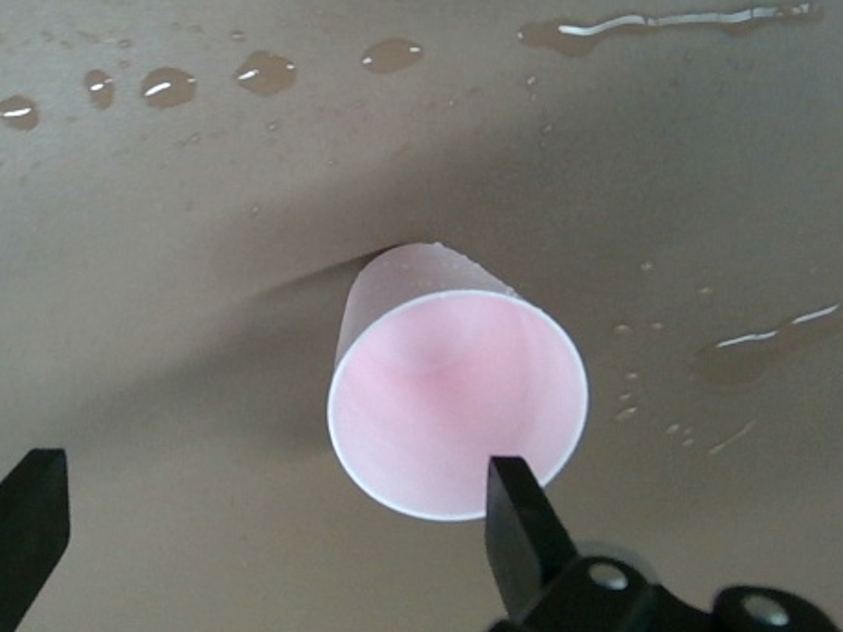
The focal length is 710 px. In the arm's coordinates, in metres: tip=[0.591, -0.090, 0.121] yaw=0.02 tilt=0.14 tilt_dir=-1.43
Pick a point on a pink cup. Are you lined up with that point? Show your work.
Pink cup: at (454, 375)
Going straight down, the gripper lands at: (292, 307)
Offset right in the image ≈ 0.065 m
Offset up in the image ≈ -0.027 m
Image right, in the arm's axes = (cos(yaw), sin(yaw)) = (cos(0.02), sin(0.02)) = (1.000, 0.020)
Image up, in the arm's axes = (-sin(yaw), cos(yaw)) = (-0.020, 1.000)
Move = offset right · image right + offset up · image up = 0.065 · (1.000, 0.020) + (-0.027) · (-0.020, 1.000) = (0.066, -0.026) m
Target = tip + move = (0.591, -0.090) + (0.066, -0.026) = (0.657, -0.116) m
Length of the move = √(0.066² + (-0.026)²) = 0.071 m
Lined up (within 0.02 m)? 0.071 ≥ 0.02, so no
